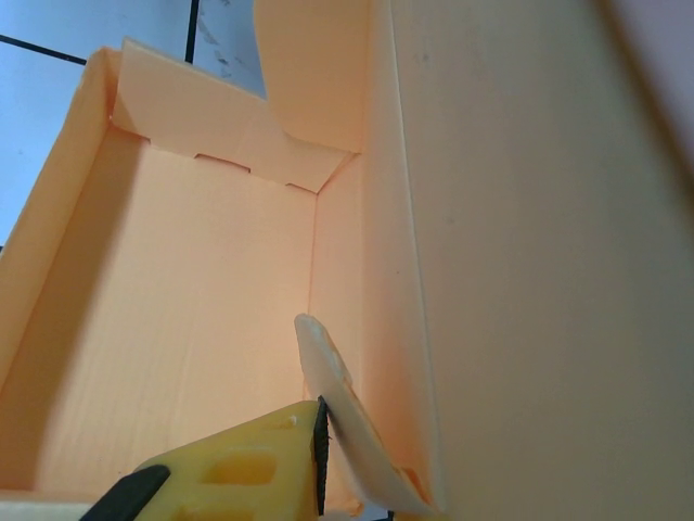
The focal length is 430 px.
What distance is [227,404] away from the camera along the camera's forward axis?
161 mm

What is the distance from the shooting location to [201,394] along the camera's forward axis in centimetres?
15.8

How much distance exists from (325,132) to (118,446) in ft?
0.461

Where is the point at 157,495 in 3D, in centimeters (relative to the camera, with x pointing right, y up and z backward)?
(-2.5, -3.1, -5.7)

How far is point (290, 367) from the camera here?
0.178 metres

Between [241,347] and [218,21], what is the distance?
0.636 ft

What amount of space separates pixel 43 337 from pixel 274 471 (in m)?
0.121

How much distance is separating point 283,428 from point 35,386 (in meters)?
0.108

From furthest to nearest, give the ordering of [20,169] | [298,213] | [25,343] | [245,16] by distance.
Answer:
[245,16], [298,213], [20,169], [25,343]

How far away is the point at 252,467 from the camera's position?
0.233ft

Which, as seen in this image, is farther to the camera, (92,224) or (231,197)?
(231,197)

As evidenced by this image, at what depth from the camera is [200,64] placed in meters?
0.227

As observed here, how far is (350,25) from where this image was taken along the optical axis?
14.2cm

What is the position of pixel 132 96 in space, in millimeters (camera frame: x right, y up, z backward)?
(-85, 67, -169)

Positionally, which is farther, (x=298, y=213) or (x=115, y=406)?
(x=298, y=213)

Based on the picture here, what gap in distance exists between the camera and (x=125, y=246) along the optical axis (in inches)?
6.58

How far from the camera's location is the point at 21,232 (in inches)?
4.96

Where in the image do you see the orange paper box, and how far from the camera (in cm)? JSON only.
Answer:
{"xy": [196, 294], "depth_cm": 17.3}
